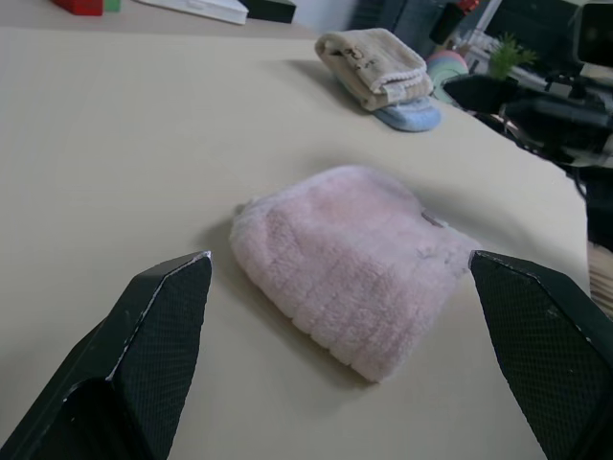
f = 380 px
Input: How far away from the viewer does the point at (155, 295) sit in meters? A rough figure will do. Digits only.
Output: 0.07
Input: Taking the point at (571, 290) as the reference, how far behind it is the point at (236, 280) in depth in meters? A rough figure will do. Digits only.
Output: 0.13
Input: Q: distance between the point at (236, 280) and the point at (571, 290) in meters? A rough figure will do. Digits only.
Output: 0.16
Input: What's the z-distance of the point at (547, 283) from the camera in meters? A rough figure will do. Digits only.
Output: 0.07
